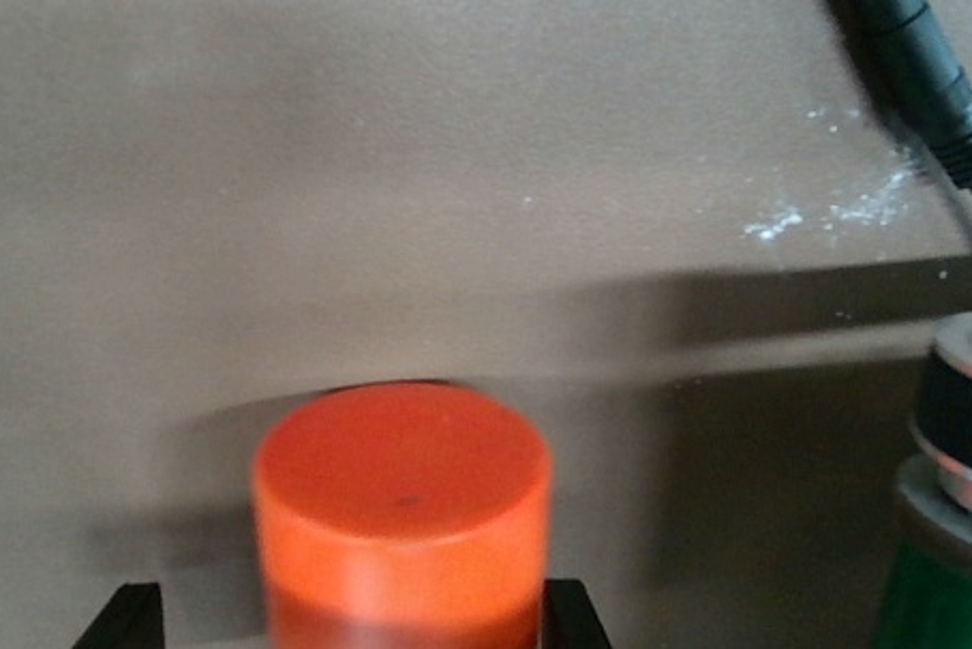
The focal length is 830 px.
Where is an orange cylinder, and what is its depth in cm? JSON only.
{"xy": [397, 493], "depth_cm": 11.9}
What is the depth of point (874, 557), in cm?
18.4
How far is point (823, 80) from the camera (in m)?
0.142
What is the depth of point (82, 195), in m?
0.128
